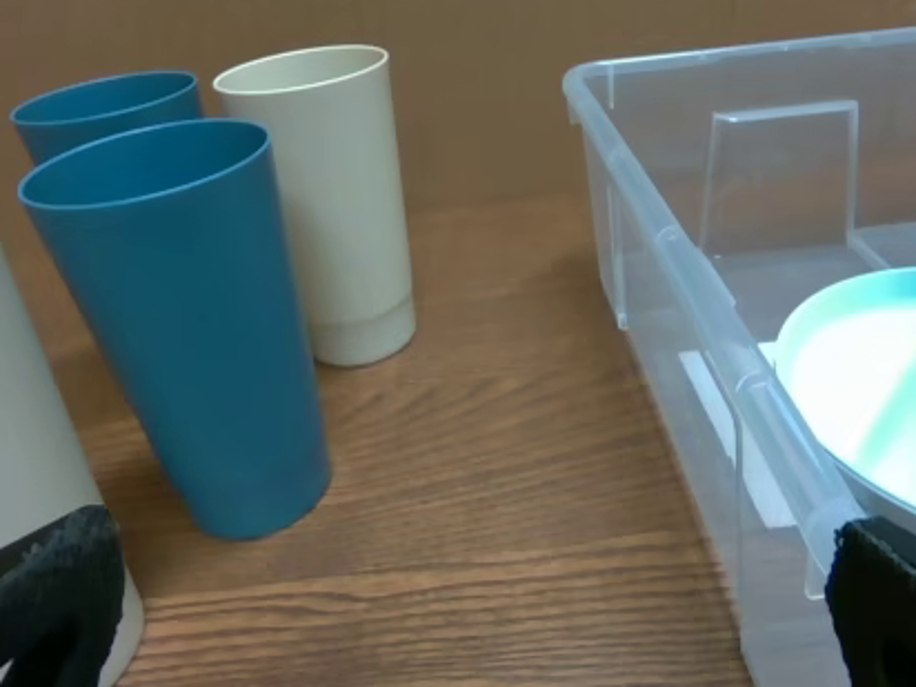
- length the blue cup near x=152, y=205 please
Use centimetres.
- 17.9 cm
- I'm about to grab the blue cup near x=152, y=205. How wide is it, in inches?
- 2.9 in
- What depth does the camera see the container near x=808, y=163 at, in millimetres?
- 446 mm
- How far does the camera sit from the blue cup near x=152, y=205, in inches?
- 9.1 in
